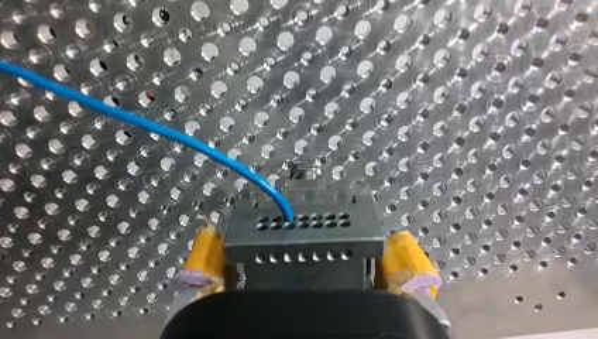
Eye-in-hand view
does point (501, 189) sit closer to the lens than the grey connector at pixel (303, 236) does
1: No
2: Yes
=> 1
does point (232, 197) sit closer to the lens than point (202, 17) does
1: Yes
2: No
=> 2
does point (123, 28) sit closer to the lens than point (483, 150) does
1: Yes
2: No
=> 1
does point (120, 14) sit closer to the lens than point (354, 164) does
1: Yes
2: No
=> 1
